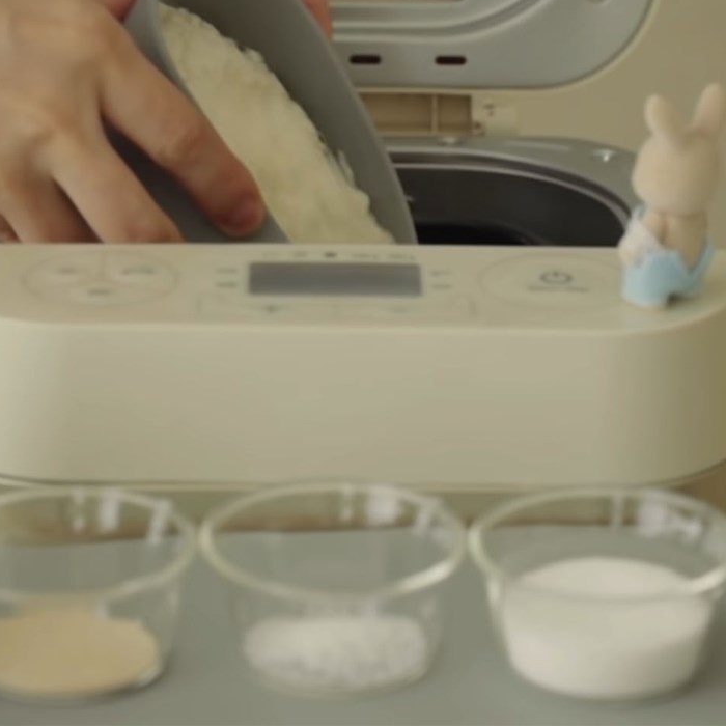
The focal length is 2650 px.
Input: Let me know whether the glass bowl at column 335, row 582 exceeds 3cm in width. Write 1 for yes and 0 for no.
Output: 1
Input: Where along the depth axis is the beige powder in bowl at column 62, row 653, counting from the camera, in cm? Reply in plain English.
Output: 74.1cm, roughly.
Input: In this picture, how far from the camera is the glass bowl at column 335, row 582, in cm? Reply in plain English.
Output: I'd say 77.5cm.
